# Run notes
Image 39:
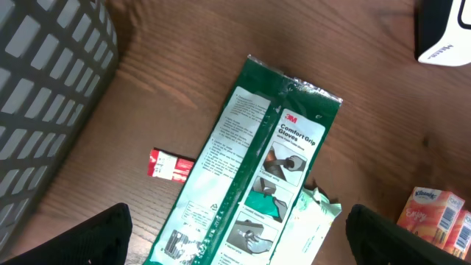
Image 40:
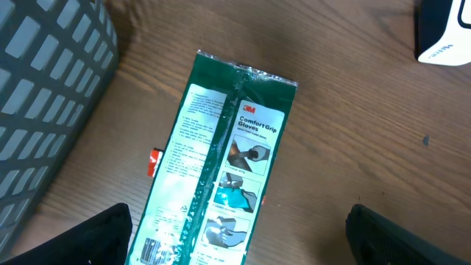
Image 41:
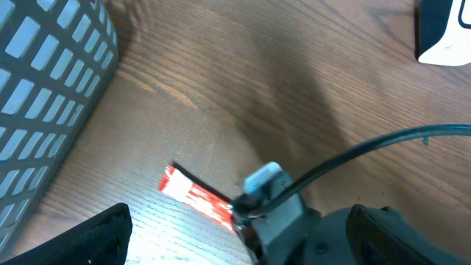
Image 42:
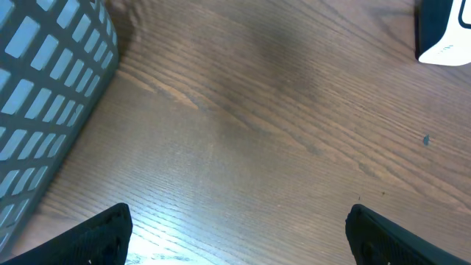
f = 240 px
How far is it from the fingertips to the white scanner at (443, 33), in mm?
402 millimetres

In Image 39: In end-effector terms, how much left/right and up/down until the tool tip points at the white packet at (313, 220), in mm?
right 94 millimetres, then down 153 millimetres

